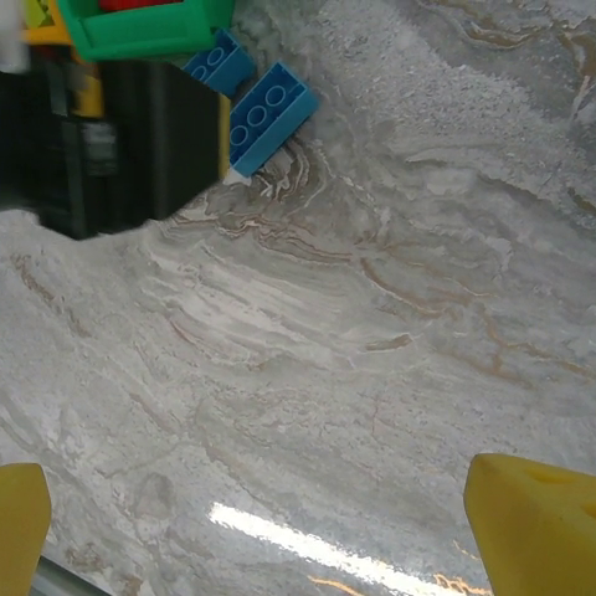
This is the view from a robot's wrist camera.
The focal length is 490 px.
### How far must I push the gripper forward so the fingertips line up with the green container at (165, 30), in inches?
11.7 in

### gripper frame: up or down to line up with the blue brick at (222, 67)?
up

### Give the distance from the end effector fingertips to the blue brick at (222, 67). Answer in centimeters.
28.1 cm

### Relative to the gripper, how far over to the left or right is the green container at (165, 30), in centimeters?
left: 5.7 cm

